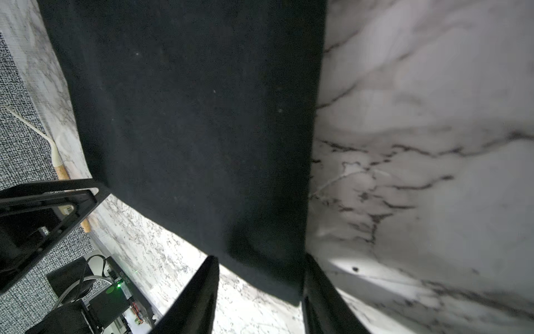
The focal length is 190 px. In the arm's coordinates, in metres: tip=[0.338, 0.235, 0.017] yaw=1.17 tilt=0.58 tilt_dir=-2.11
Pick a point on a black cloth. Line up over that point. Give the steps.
Black cloth: at (193, 78)
Going straight down, the gripper lands at: (265, 264)
Error right in the picture ≈ -0.028 m
Error up in the picture ≈ 0.084 m
Picture right, in the arm's axes = (cos(yaw), sin(yaw)) = (cos(1.17), sin(1.17)) = (0.390, 0.921)
Picture up, in the arm's axes = (-sin(yaw), cos(yaw)) = (-0.921, 0.390)
Move = error right × picture right + error up × picture up = -0.028 × (0.390, 0.921) + 0.084 × (-0.921, 0.390) = (-0.088, 0.007) m
New position = tip + move = (0.338, 0.235) + (-0.088, 0.007) = (0.250, 0.242) m
Length of the move = √((-0.088)² + 0.007²) = 0.088 m
Already lined up (within 0.02 m)? 0.088 ≥ 0.02, so no
